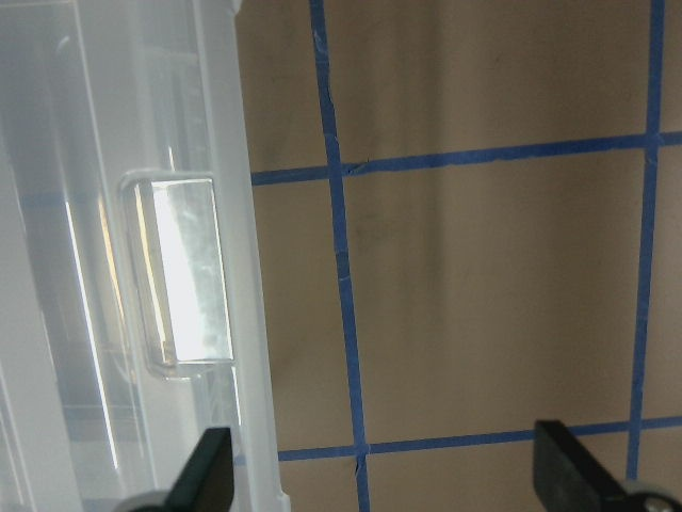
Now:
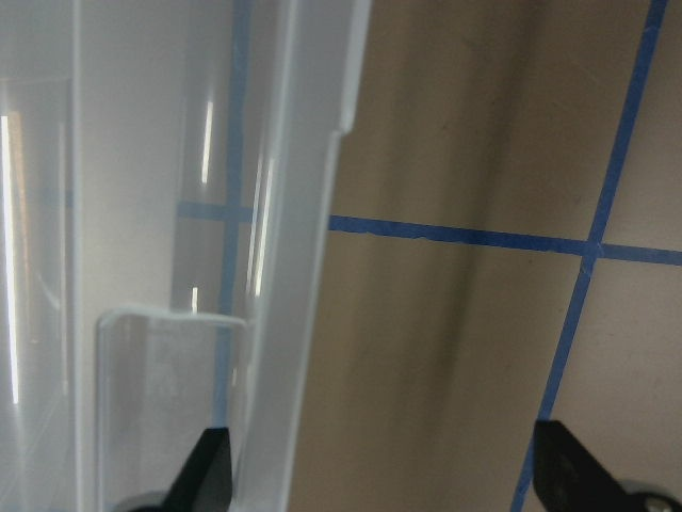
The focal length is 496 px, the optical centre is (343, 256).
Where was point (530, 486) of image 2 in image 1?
[645, 379]
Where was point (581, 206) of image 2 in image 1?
[633, 103]
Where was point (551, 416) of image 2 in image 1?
[650, 306]
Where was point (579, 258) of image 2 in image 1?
[642, 150]
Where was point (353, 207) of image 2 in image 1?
[432, 145]
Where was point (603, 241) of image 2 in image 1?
[661, 130]
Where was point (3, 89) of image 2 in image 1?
[147, 107]
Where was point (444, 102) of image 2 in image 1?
[493, 39]
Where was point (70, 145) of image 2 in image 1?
[202, 141]
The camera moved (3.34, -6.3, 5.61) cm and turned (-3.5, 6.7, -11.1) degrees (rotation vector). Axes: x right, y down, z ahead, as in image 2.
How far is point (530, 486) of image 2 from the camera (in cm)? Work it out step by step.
Match in image 1: (645, 379)
Lens distortion: small
With the camera's turn undone = (645, 379) rotated by (3.5, -6.7, 11.1) degrees = (543, 388)
Parallax in y = 388 − 486 = -98 px
Pixels from centre = 388 − 256 = 132 px
Depth = (focal length × move down − pixels from centre × move ahead) ÷ parallax = (496 × (-6.3) − 132 × 5.61) ÷ (-98) = (-3124.8 − 740.52) ÷ (-98) = -3865.32 ÷ (-98) = 39.4 cm
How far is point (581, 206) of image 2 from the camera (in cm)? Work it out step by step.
Match in image 1: (633, 103)
Lens distortion: small
With the camera's turn undone = (633, 103) rotated by (3.5, -6.7, 11.1) degrees = (589, 131)
Parallax in y = 131 − 206 = -75 px
Pixels from centre = 131 − 256 = -125 px
Depth = (focal length × move down − pixels from centre × move ahead) ÷ parallax = (496 × (-6.3) − (-125) × 5.61) ÷ (-75) = (-3124.8 − (-701.25)) ÷ (-75) = -2423.55 ÷ (-75) = 32.3 cm
